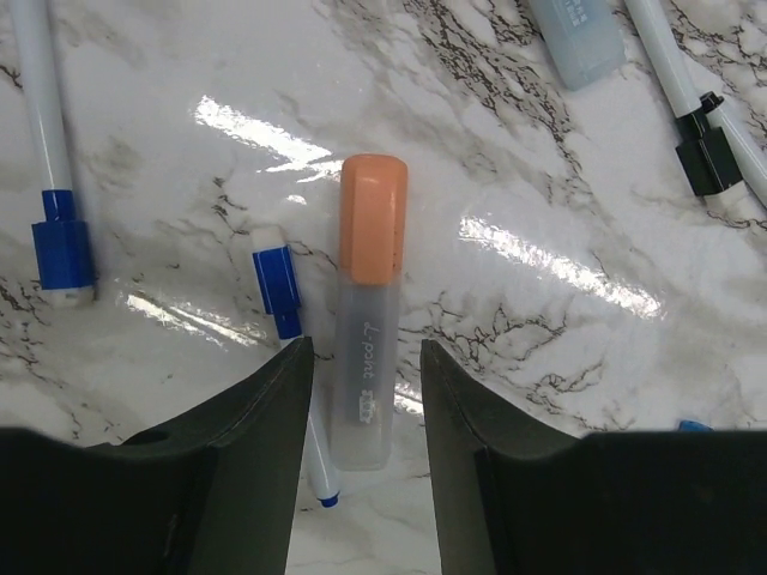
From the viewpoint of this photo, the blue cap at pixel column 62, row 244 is 0.155m away.
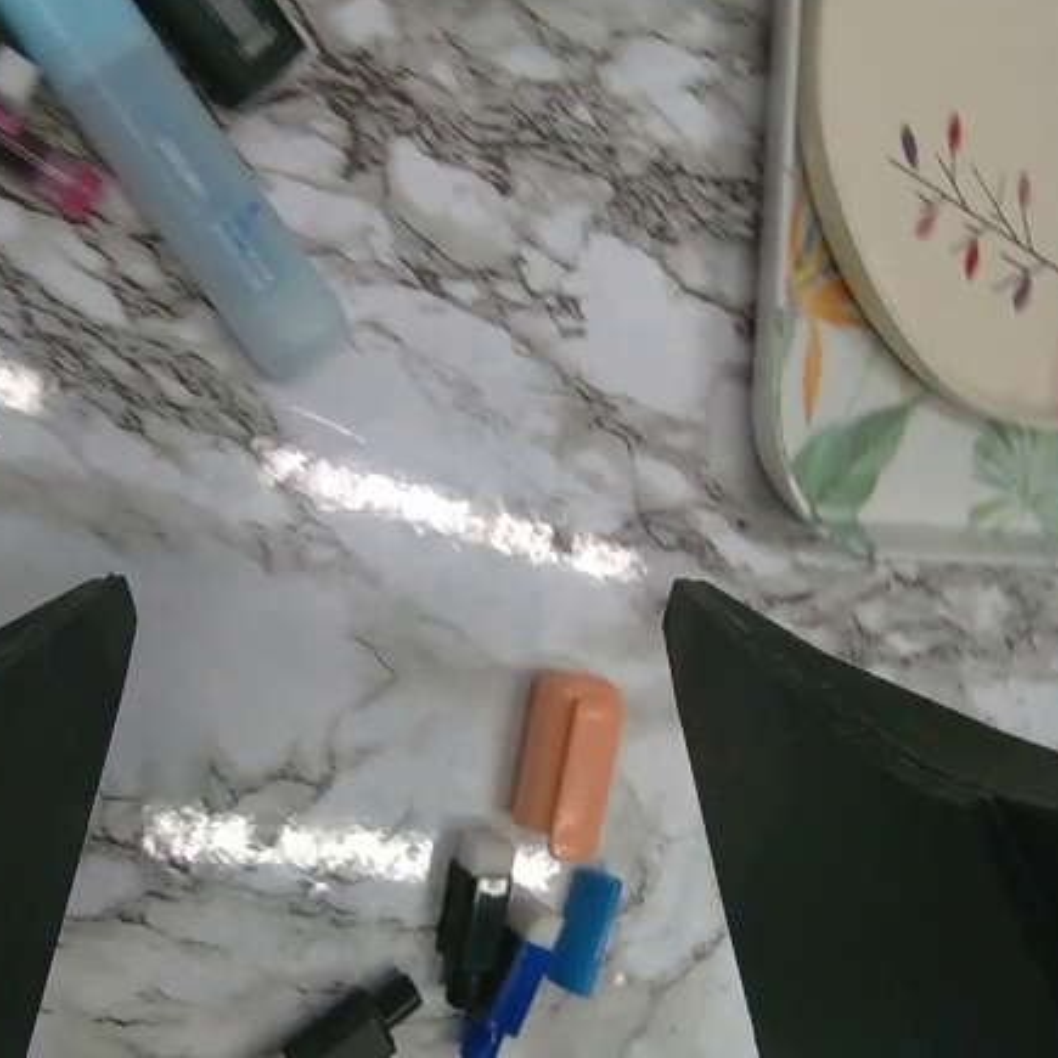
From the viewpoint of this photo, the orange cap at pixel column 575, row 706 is 0.237m away.
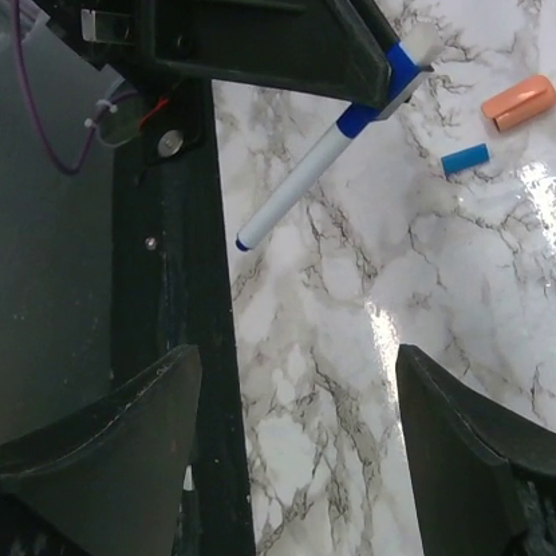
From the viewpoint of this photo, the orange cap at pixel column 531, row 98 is 0.333m away.
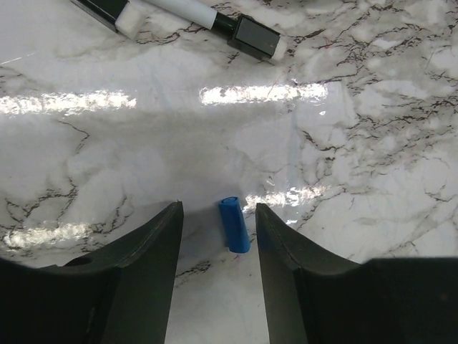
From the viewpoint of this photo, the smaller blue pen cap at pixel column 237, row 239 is 0.156m away.
